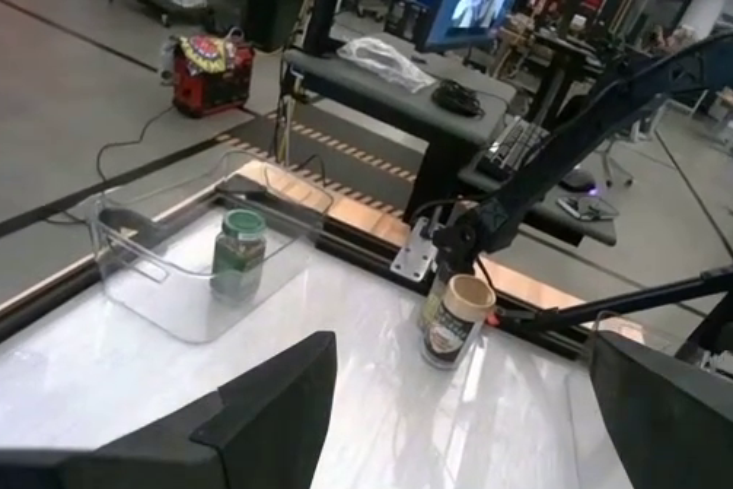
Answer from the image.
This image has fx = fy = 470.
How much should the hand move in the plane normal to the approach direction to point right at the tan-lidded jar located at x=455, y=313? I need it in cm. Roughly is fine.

3 cm to the right, 18 cm down

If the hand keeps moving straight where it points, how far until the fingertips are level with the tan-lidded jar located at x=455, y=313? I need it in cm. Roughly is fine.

approx. 41 cm

